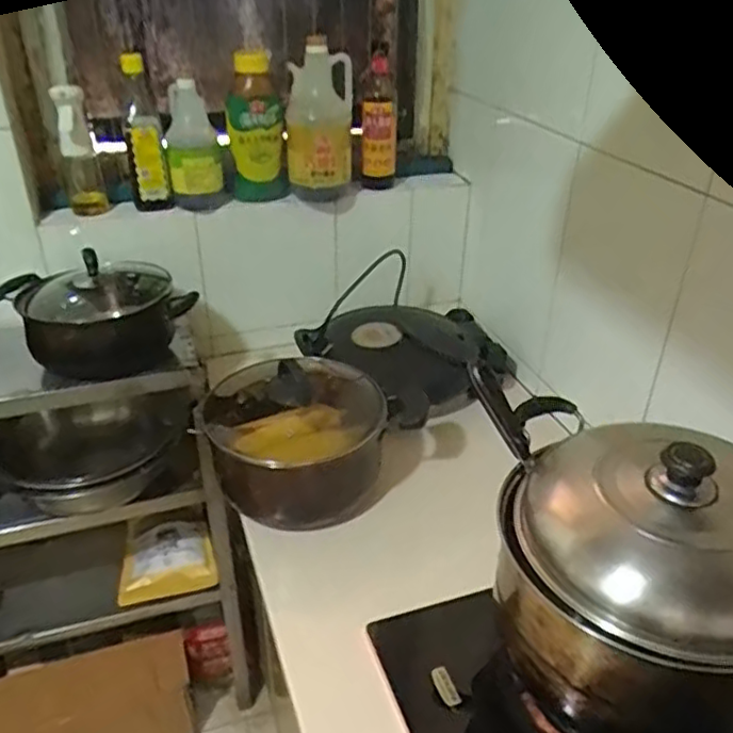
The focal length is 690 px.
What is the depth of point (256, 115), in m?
1.09
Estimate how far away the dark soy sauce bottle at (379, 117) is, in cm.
119.0
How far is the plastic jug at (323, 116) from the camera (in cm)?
113.0
